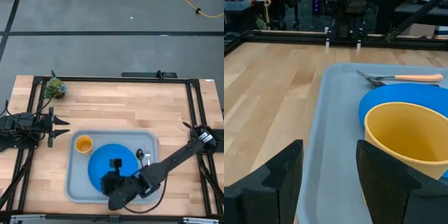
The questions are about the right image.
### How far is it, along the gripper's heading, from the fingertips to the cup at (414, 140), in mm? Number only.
91

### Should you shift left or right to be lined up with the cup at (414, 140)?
right

